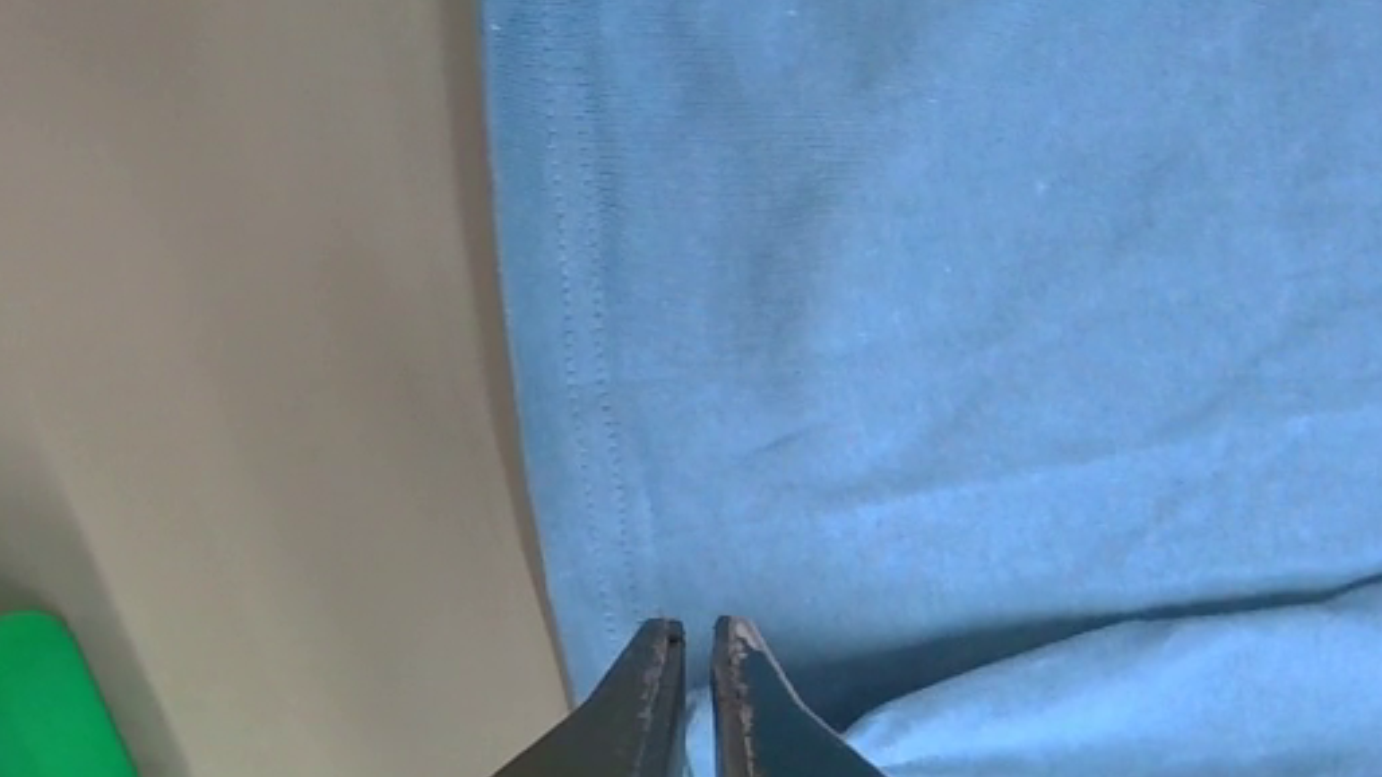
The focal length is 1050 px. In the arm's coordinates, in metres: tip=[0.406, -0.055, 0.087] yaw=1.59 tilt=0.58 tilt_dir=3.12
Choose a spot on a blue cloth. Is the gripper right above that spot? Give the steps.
Blue cloth: pixel (1017, 254)
Spot straight below the gripper: (691, 511)
Offset right in the picture: about 0.062 m
Offset up in the picture: about 0.050 m
Picture right, in the arm's axes = (cos(yaw), sin(yaw)) = (cos(1.59), sin(1.59)) = (-0.019, 1.000)
Picture up, in the arm's axes = (-sin(yaw), cos(yaw)) = (-1.000, -0.019)
Move = offset right * picture right + offset up * picture up = 0.062 * (-0.019, 1.000) + 0.050 * (-1.000, -0.019) = (-0.051, 0.061) m
Goal = tip + move = (0.406, -0.055) + (-0.051, 0.061) = (0.355, 0.006) m
Length of the move = sqrt((-0.051)^2 + 0.061^2) = 0.080 m
Lined up (within 0.02 m)? 0.080 >= 0.02, so no
